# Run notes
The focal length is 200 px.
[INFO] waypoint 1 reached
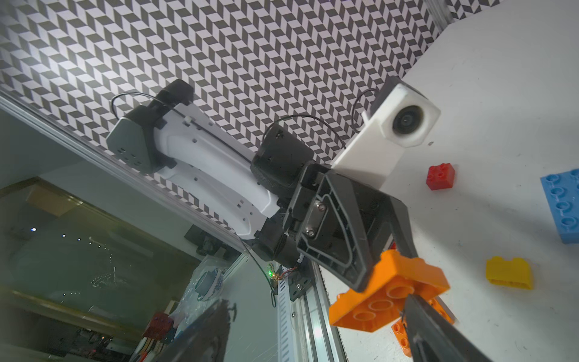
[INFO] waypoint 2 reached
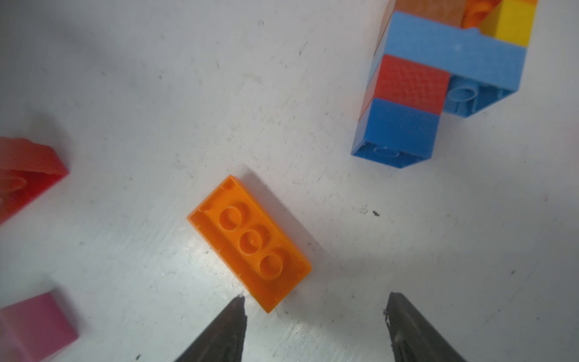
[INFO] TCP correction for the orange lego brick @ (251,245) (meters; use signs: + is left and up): [0.03, 0.01]
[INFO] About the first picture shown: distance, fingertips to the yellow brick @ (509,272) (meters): 0.21
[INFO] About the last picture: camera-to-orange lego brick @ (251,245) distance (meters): 0.11
